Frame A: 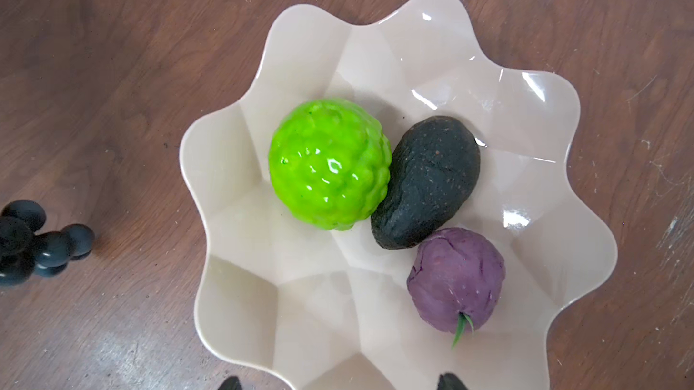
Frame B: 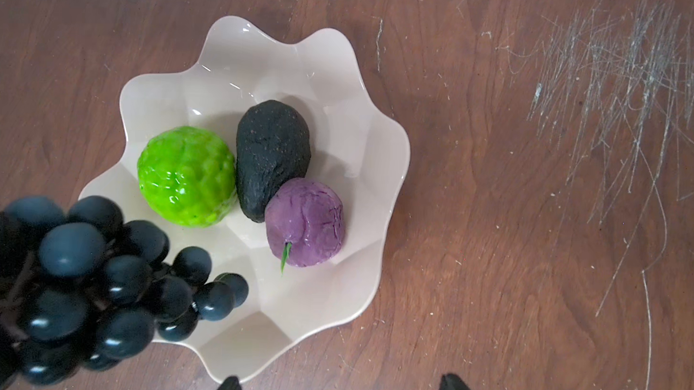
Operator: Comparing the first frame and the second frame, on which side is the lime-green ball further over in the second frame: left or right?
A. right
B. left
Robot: B
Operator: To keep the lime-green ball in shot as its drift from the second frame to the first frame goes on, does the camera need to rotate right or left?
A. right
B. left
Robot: A
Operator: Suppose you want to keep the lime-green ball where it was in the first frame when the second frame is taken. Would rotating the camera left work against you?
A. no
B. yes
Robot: A
